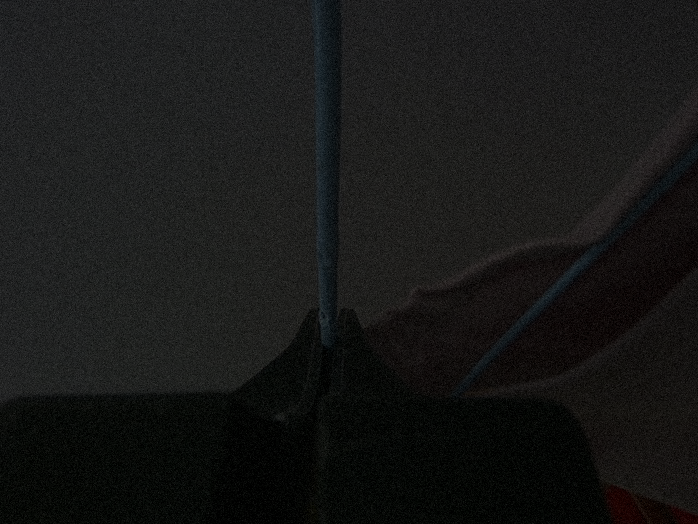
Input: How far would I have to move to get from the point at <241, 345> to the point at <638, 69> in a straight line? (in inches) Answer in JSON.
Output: {"answer_in": 19.3}
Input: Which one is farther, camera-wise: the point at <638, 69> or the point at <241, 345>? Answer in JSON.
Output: {"answer": "point at <241, 345>"}
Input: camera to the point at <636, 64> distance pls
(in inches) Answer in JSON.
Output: {"answer_in": 14.3}
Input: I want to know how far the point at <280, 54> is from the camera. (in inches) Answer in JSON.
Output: {"answer_in": 12.4}
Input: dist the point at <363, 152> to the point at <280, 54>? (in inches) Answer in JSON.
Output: {"answer_in": 4.1}
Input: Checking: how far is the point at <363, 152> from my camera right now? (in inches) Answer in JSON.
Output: {"answer_in": 14.8}
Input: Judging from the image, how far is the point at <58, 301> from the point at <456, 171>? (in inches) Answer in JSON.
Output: {"answer_in": 16.7}
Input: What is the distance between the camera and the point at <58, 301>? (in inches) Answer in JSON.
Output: {"answer_in": 17.3}
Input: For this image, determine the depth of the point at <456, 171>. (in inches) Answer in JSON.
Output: {"answer_in": 15.9}
